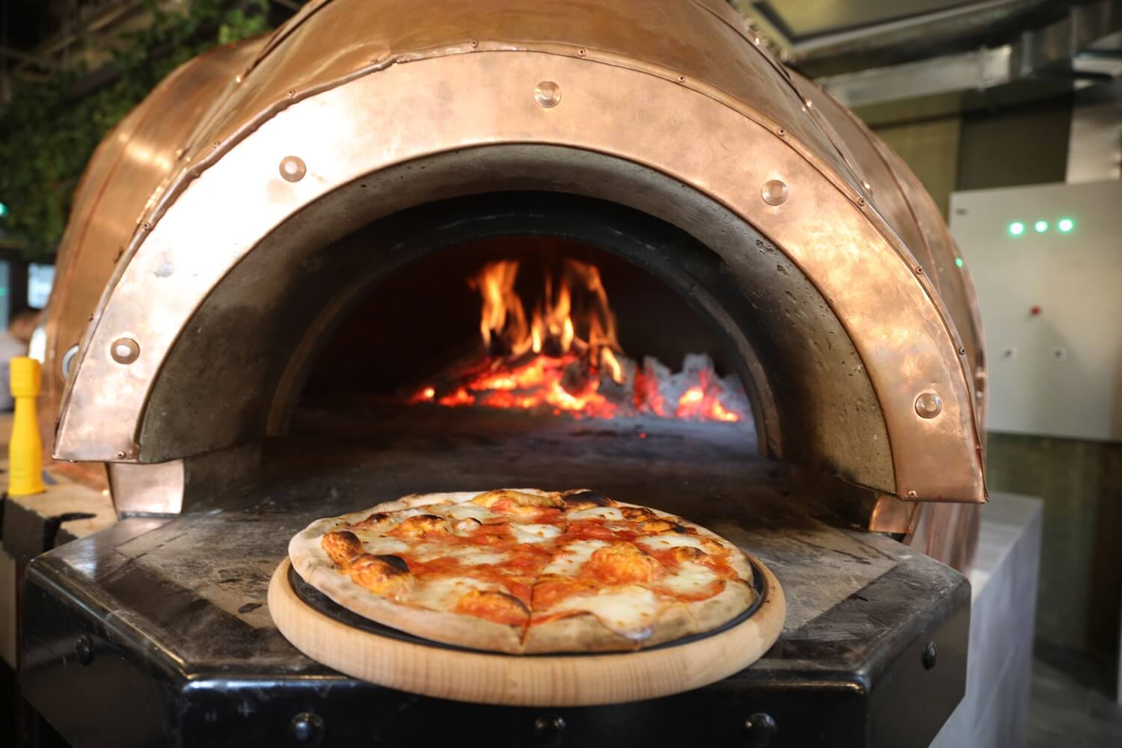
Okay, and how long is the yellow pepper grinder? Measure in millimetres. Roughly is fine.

168

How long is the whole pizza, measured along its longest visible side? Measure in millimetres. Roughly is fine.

321

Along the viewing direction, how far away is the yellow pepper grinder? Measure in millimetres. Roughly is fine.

1101

